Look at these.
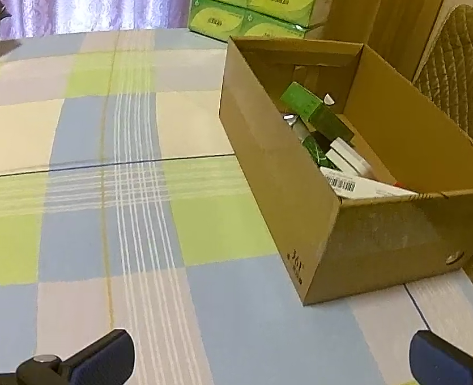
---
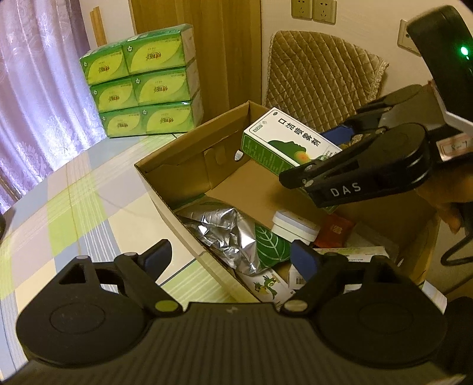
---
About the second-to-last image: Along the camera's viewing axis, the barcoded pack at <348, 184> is 42.1 cm out.
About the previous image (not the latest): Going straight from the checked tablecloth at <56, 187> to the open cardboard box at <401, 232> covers 37.6 cm.
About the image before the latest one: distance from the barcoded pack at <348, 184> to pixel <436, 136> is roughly 14.6 cm
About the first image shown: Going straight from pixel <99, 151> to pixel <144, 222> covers 14.2 cm.
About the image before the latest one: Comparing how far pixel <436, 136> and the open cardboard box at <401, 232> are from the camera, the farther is pixel <436, 136>.
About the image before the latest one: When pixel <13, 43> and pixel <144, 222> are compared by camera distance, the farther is pixel <13, 43>.
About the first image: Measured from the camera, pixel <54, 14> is 151.1 cm away.
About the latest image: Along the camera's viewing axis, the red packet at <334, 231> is 29.3 cm out.
